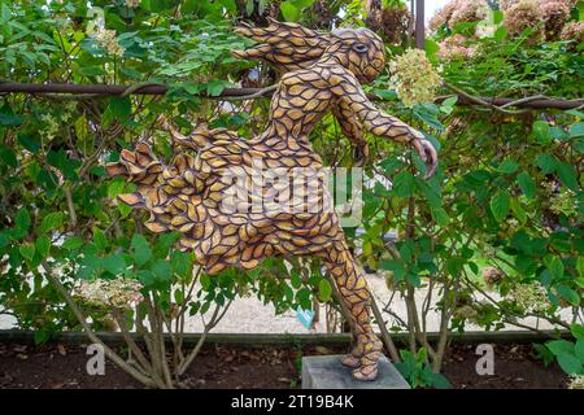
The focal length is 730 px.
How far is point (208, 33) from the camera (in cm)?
223.9
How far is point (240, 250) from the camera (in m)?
1.981
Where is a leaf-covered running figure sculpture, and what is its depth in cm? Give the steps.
Pixel: (279, 153)
Edges: (217, 272), (341, 29)
Apparent span = sqrt((341 - 217)^2 + (272 - 29)^2) = 273 px
True span ≈ 74.7 cm
Distance = focal length * true span / apparent span = 730 * 74.7 / 273 = 199.7 cm
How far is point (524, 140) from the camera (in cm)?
262.9
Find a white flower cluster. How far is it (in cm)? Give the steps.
Pixel: (110, 292)
Edges: (75, 291), (140, 293)
Apparent span = sqrt((140 - 75)^2 + (293 - 291)^2) = 65 px
True span ≈ 19.6 cm
Distance = focal length * true span / apparent span = 730 * 19.6 / 65 = 220.1 cm
